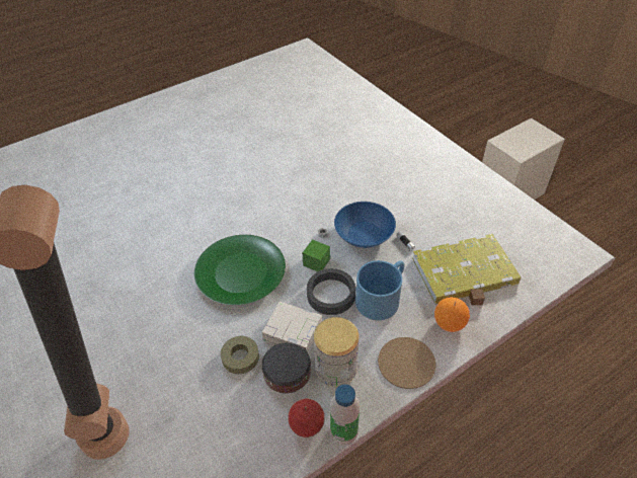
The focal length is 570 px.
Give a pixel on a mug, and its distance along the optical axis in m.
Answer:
(379, 284), 1.120 m

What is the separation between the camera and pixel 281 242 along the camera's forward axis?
1.21 metres

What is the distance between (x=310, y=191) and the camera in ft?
4.32

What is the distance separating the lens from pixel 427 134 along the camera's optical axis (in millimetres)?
1455

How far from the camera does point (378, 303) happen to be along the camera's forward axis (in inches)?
40.60

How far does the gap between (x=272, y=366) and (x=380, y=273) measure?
27.8 centimetres

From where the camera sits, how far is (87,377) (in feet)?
2.53

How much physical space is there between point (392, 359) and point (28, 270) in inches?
24.80

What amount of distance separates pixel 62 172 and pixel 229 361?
712 mm

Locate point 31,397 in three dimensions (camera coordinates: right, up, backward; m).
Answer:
(-0.495, -0.274, -0.979)

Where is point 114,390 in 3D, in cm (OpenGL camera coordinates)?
(-35.4, -26.3, -98.5)

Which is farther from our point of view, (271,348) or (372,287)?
(372,287)

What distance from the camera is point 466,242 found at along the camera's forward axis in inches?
46.11

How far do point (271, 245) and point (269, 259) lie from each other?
33mm

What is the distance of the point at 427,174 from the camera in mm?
1349

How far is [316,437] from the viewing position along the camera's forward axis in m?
0.92

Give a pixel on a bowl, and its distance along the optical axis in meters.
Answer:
(365, 224), 1.237 meters

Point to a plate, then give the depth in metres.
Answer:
(239,269), 1.157 metres

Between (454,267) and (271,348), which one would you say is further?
(454,267)
